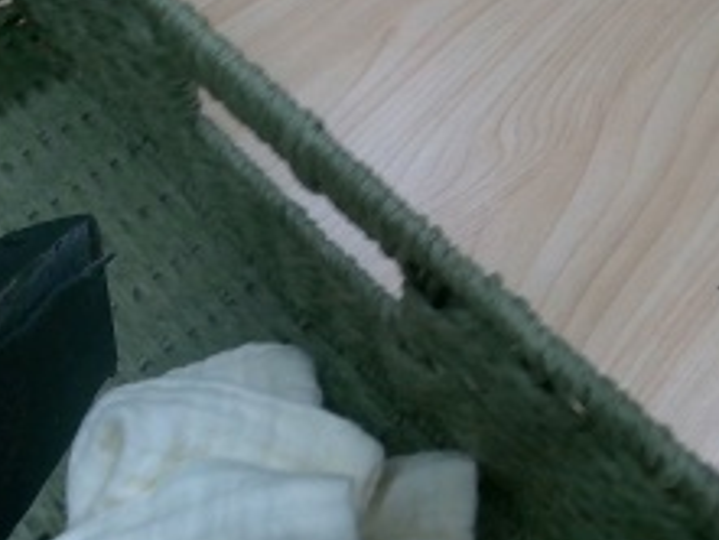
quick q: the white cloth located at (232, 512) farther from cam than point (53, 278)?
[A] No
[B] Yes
B
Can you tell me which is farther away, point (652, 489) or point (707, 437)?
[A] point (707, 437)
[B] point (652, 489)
A
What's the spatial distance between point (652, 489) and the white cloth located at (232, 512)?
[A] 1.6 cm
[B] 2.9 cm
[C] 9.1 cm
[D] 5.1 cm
C
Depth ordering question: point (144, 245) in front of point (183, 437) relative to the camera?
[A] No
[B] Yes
A
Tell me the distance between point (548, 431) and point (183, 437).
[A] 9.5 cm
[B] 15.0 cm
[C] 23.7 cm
A
